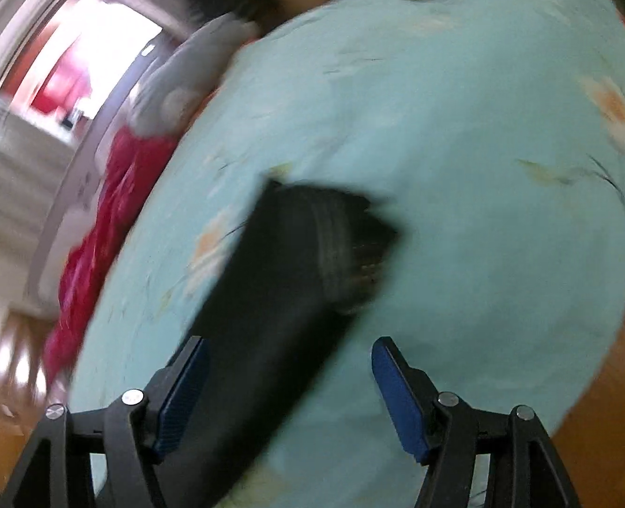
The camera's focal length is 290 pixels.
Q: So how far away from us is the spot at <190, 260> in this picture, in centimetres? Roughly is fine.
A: It's 35 cm away.
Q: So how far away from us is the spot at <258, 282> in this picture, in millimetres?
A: About 217 mm from the camera.
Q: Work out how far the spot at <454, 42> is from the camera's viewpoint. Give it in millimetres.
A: It's roughly 172 mm from the lens.
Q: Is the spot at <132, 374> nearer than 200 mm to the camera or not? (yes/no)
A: No.
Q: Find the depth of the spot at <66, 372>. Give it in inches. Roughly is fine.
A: Its depth is about 39 in.
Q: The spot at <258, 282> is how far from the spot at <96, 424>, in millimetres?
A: 166 mm or so.
